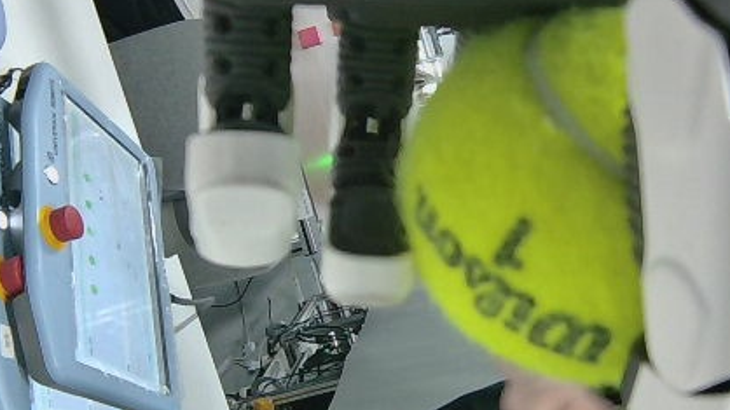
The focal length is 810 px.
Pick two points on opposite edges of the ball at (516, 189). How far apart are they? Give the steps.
True span ≈ 5.0 cm
Edge pixels: (505, 27), (530, 370)
Apparent span = √((530 - 505)² + (370 - 27)²) = 344 px
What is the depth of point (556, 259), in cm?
10.6
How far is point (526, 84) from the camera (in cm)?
10.4
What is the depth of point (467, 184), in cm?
11.0
